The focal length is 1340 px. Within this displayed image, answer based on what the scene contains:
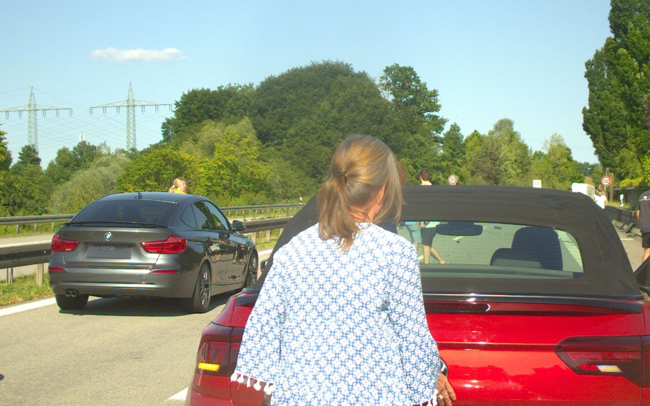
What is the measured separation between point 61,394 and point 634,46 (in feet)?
176

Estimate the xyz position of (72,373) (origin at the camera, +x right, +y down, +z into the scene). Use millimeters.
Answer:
(-2071, 1389, 10952)

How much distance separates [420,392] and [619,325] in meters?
0.79

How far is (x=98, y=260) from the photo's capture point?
1548 centimetres

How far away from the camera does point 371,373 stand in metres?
3.60

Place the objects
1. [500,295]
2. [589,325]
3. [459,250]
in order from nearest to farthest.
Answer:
[459,250] → [589,325] → [500,295]

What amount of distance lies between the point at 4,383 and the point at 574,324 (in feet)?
23.7

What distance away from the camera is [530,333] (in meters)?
4.09

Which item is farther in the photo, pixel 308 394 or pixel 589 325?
pixel 589 325

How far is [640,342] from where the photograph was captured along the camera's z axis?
4.04 m

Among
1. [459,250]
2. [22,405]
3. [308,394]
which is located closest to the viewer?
[308,394]

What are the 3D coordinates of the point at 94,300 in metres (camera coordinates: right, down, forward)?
(-2.90, 1.22, 16.82)

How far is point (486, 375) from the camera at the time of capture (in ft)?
13.2

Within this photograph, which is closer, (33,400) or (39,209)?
(33,400)

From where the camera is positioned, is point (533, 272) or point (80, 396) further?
point (80, 396)

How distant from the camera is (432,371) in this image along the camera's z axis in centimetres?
372

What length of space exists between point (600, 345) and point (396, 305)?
2.57ft

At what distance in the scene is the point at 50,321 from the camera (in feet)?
49.3

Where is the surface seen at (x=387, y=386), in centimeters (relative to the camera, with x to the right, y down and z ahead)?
(17, 49, 362)

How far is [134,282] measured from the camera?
15.4 meters

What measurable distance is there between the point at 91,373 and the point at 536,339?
7478 mm

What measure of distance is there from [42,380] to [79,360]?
50.0 inches

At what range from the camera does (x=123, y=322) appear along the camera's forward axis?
15.1 meters
